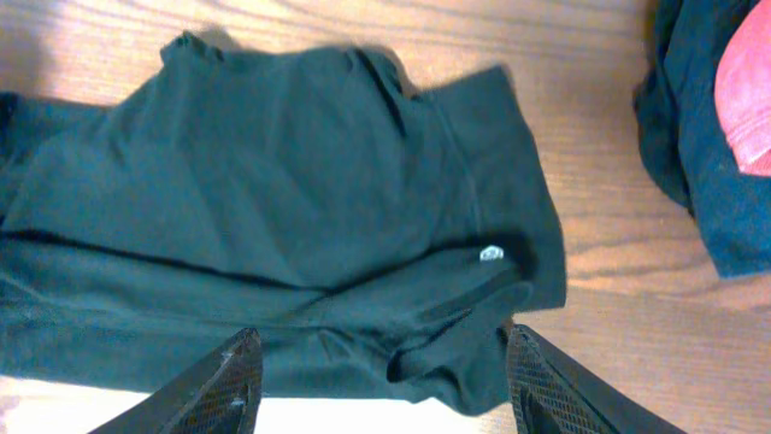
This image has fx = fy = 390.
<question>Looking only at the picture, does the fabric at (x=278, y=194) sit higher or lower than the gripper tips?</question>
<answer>Higher.</answer>
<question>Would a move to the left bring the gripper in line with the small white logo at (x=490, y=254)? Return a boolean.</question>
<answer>False</answer>
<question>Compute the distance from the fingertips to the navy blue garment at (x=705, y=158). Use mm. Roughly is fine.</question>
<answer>278 mm.</answer>
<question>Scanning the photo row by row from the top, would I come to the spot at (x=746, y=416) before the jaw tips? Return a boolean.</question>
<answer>False.</answer>
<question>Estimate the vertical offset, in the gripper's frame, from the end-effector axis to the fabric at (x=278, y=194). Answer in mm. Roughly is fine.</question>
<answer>Down 60 mm.</answer>
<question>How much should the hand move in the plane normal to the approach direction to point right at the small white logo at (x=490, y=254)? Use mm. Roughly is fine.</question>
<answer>Right 82 mm, down 80 mm.</answer>
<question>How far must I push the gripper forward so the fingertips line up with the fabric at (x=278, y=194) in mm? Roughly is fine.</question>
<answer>260 mm.</answer>
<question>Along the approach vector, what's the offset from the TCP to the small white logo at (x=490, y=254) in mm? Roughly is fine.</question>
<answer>188 mm.</answer>
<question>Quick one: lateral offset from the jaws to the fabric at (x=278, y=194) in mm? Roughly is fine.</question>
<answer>Left 96 mm.</answer>
